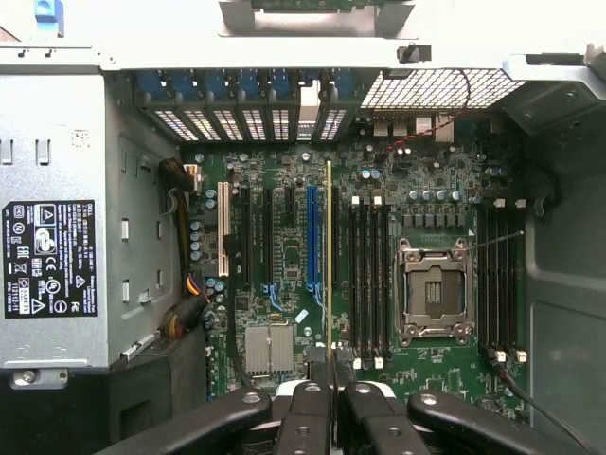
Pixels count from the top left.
Depth estimate for the green motherboard at 416,365, please. In centimeters, please. Roughly is fine.
Answer:
36 cm
How much is the distance from the surface at 131,26 to the green motherboard at 416,365 (centimeters)? Roughly is fine.
Answer:
43 cm
What depth would a depth sensor at the camera report for the surface at 39,18 (centimeters)? Roughly is fine.
Answer:
21 cm
Camera-to-square silver-framed processor socket at 434,294 range (centimeters)? Roughly is fine.
Answer:
35 cm
What is the depth value of the surface at 276,210 (centimeters)? Roughly is fine.
Answer:
35 cm
